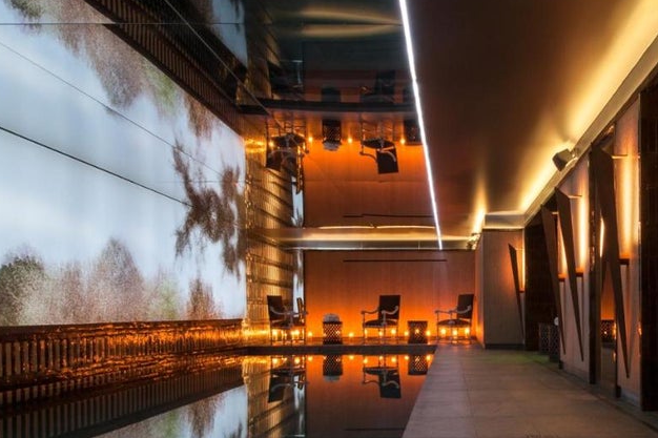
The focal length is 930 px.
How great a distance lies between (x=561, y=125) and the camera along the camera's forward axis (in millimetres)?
9665

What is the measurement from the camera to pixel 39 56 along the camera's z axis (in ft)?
30.7

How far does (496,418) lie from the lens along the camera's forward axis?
6.60 meters

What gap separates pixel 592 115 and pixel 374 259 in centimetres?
1647

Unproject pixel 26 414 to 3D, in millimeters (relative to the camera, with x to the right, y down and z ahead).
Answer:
(-2672, 1729, 8096)

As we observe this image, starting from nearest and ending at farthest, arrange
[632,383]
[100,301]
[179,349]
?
[632,383]
[100,301]
[179,349]

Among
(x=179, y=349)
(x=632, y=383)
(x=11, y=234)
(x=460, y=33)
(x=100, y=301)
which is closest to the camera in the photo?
(x=460, y=33)

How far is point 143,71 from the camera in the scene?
12.4 metres

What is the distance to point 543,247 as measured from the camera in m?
16.7

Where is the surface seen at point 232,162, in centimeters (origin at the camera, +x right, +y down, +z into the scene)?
(-185, -109, 1778)

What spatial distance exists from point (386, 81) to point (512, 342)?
9.79m

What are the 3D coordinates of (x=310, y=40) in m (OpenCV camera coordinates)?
(-0.18, -1.75, 9.07)

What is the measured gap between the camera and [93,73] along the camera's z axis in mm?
10699

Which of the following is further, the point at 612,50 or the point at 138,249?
the point at 138,249

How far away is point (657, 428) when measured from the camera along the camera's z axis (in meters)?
5.96

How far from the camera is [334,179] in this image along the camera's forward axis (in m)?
26.0

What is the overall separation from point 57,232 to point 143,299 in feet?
9.48

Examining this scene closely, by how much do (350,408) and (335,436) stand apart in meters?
1.96

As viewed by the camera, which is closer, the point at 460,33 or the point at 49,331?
the point at 460,33

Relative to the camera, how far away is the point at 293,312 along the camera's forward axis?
72.6 feet

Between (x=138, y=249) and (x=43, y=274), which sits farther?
(x=138, y=249)

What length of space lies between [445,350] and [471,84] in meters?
11.3

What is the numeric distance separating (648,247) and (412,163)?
1843 cm
